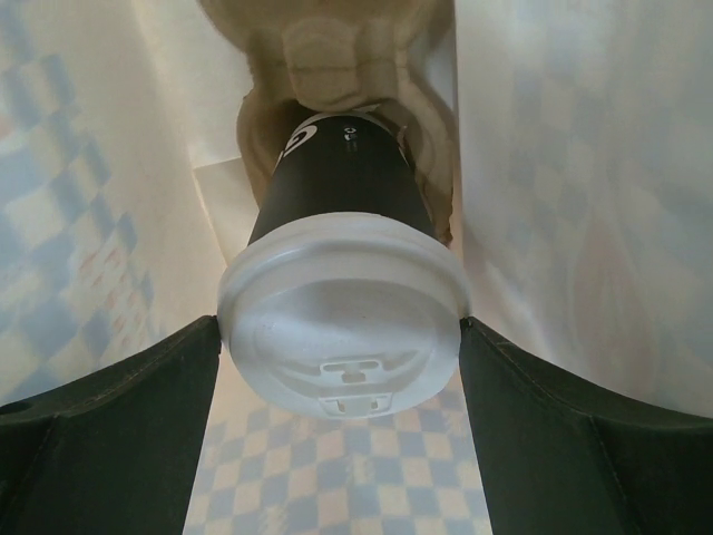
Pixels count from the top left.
distant one of the white lid near (342, 307), the brown cup carrier near (335, 55):
The brown cup carrier
estimated width of the white lid near (342, 307):
7.9 cm
the brown cup carrier near (335, 55)–the white lid near (342, 307) distance:
13.4 cm
